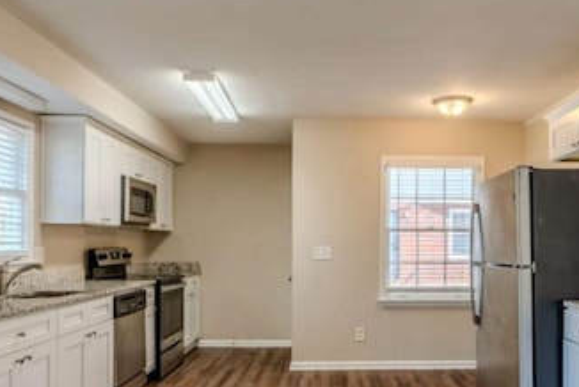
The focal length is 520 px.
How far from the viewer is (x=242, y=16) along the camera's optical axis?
296 centimetres

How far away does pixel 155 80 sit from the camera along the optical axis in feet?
13.6

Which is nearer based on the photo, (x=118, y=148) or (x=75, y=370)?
(x=75, y=370)

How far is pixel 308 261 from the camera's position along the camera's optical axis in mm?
5090

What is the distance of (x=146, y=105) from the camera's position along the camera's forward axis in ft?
16.2

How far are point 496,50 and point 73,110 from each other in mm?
3090

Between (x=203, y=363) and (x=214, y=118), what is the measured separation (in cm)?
256

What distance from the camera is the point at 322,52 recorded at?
3.43 meters

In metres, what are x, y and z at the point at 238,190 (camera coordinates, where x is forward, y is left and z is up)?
(6.47, 0.59, 0.01)

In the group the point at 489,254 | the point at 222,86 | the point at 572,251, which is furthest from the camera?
the point at 222,86

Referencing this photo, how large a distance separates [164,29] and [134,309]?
7.41ft

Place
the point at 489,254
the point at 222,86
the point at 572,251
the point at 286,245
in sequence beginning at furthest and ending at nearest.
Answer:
the point at 286,245 > the point at 222,86 > the point at 489,254 > the point at 572,251

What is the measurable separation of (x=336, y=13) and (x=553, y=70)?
1762 millimetres

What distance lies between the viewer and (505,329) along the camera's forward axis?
3.07m

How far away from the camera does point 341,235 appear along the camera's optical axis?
509 centimetres

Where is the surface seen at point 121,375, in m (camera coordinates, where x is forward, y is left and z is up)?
(4.02, 1.27, -1.41)

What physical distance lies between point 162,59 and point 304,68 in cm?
95

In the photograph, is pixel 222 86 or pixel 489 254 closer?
pixel 489 254

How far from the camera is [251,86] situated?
13.7 feet

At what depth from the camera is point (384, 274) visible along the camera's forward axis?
16.5 ft

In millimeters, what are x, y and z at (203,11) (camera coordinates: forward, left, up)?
(2918, 439, 953)

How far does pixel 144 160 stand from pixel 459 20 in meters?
3.67
